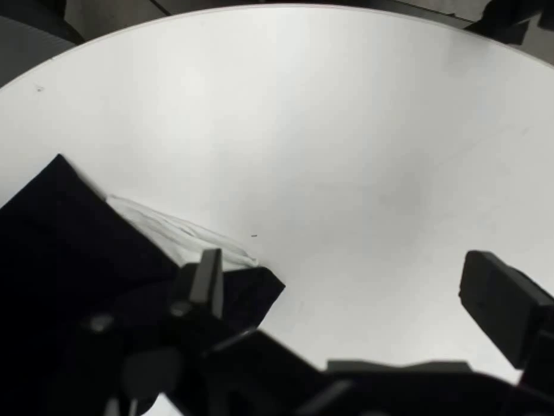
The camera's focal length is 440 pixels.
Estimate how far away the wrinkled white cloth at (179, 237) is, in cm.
38.5
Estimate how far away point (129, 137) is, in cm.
36.2
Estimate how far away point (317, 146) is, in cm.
34.9
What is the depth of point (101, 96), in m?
0.356
